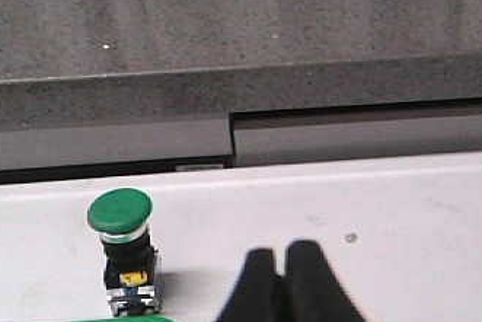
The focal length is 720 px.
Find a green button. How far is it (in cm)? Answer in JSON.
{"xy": [123, 249], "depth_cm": 43.1}
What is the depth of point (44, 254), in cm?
51.6
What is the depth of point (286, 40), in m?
0.57
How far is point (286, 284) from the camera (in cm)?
9.8
